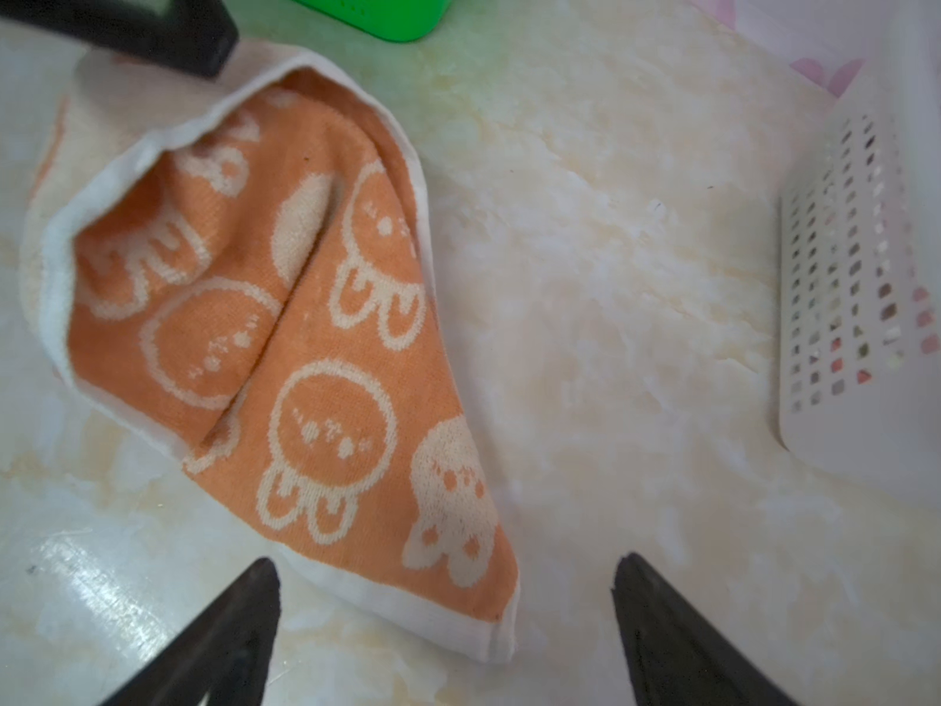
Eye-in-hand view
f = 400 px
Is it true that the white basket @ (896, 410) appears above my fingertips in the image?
Yes.

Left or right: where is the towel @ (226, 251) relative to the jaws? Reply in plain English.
Left, that's it.

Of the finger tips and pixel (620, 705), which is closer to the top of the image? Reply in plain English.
The finger tips are closer to the top edge than pixel (620, 705).

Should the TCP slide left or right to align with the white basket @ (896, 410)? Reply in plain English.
Right, that's it.

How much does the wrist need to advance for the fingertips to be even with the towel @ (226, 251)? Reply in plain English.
3.4 in forward.

